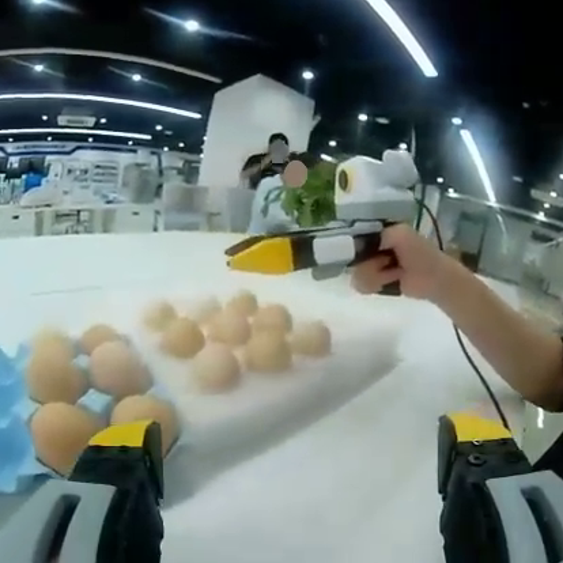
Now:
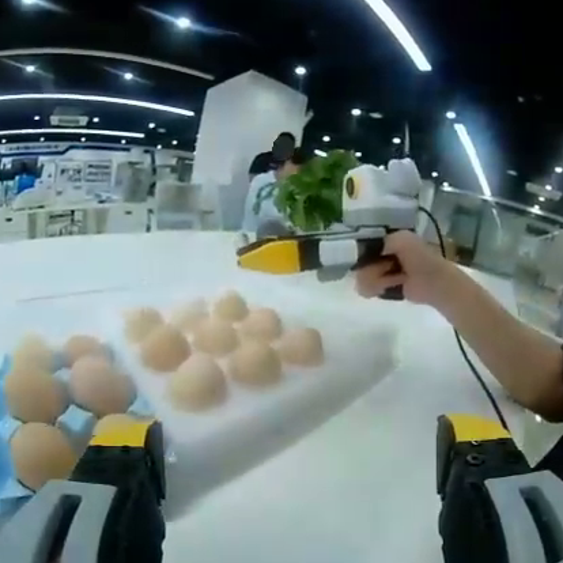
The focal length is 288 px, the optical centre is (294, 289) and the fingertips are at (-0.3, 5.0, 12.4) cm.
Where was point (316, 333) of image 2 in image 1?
[325, 328]
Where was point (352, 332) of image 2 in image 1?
[359, 329]
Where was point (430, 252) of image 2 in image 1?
[427, 245]
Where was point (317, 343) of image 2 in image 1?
[326, 337]
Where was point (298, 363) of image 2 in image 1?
[308, 355]
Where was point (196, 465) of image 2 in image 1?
[210, 448]
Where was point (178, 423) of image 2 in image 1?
[194, 408]
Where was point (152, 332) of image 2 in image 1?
[169, 323]
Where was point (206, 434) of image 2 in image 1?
[219, 418]
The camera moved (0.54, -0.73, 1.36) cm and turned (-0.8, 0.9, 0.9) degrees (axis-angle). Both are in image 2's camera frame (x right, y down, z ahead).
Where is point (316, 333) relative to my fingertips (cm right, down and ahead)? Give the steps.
Match in image 1: (325, 328)
Lens distortion: too large to triangulate
Estimated depth ~ 26.2 cm
Right of the camera = (x - centre x) * depth / focal length = (316 - 294) * 26.2 / 288 = 2.0 cm
Down from the camera = (y - centre y) * depth / focal length = (333 - 289) * 26.2 / 288 = 4.0 cm
Offset = (right, down, depth) - fingertips = (2.0, 4.0, 26.2) - (-0.3, 5.0, 12.4) = (2.3, -1.0, 13.8) cm
Would the fingertips close on that exact spot? no
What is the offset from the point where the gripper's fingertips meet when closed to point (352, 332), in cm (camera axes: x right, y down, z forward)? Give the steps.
Match in image 1: (359, 329)
Lens distortion: small
With the camera's turn undone = (359, 329) rotated by (0.8, -0.9, -0.9) degrees = (355, 324)
Shift in y = 324 - 332 = -8 px, too small to triangulate
Estimated depth ~ 33.3 cm
Right of the camera ~ 6.9 cm
Down from the camera ~ 5.1 cm
Offset = (right, down, depth) - fingertips = (6.9, 5.1, 33.3) - (-0.3, 5.0, 12.4) = (7.2, 0.1, 20.9) cm
Would the fingertips close on that exact spot? no
